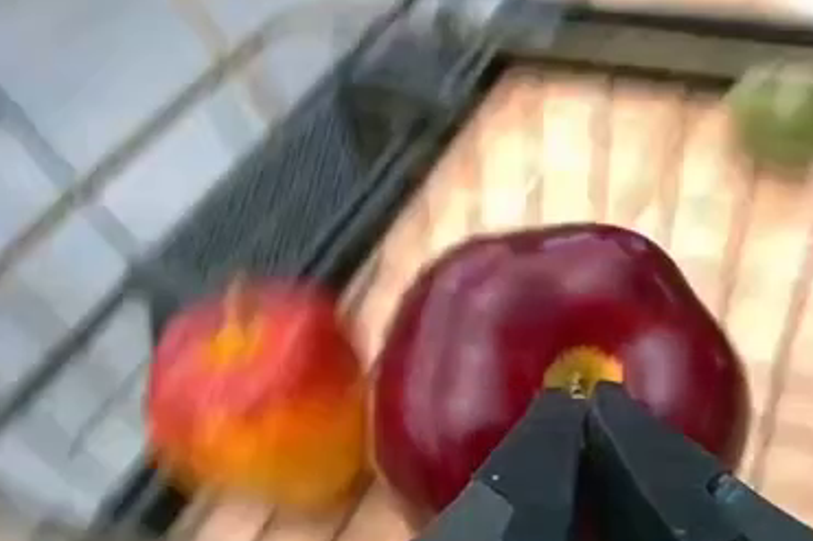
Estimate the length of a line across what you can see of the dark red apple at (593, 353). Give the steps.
Physical size: about 6.2 cm
Opposite edges: (371, 391), (721, 332)
Size in pixels = sqrt((721 - 371)^2 + (391 - 332)^2) = 355 px
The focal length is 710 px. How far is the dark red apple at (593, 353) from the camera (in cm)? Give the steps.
Distance from the camera = focal length * physical size / size in pixels = 710 * 6.2 / 355 = 12.4 cm
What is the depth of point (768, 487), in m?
0.27
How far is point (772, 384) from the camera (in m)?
0.29
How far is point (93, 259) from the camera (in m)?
1.72
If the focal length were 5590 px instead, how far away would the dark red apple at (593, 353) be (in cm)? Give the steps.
Distance from the camera = focal length * physical size / size in pixels = 5590 * 6.2 / 355 = 97.6 cm
